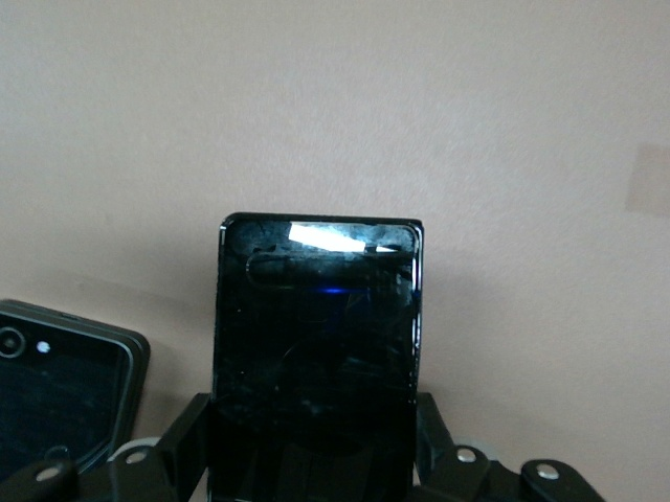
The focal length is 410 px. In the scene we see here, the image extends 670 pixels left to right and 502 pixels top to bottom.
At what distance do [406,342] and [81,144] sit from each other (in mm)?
155

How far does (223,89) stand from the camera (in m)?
0.168

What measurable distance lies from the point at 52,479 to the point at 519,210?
0.180m

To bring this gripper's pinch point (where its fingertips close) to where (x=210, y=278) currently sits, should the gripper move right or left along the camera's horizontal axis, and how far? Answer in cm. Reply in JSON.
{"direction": "left", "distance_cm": 4.4}

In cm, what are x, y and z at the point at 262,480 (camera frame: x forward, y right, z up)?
(13.2, -2.5, -7.4)

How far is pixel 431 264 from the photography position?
17.4 centimetres

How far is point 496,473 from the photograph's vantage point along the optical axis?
105 mm

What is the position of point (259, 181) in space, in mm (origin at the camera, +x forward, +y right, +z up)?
(171, -33, 31)

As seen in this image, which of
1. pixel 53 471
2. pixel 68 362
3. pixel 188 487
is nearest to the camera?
pixel 53 471

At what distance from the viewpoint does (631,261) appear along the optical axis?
17.4cm

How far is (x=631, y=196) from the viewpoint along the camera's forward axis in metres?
0.172

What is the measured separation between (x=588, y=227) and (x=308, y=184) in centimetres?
12.2

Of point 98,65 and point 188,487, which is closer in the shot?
point 188,487

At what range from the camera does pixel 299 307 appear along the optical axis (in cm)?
13.3

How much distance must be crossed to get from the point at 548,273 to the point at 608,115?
71 millimetres

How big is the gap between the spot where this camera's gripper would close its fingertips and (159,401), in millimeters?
71

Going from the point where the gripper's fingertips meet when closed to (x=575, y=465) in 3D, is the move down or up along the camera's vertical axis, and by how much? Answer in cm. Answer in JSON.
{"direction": "down", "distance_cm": 3.3}

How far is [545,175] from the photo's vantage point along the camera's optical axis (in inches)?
6.73

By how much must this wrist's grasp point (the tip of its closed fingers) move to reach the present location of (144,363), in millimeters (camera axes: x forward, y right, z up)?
(10, -73, 16)

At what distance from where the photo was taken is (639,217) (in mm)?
173

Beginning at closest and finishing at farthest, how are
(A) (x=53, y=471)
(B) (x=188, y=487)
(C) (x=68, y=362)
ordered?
(A) (x=53, y=471)
(B) (x=188, y=487)
(C) (x=68, y=362)

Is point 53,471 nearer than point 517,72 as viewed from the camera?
Yes

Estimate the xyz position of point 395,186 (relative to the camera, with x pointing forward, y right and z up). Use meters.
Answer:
(0.171, 0.024, 0.029)

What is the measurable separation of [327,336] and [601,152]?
0.459 feet

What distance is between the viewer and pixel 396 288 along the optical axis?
13.2 centimetres

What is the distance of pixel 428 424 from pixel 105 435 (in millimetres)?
132

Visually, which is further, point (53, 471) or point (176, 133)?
point (176, 133)
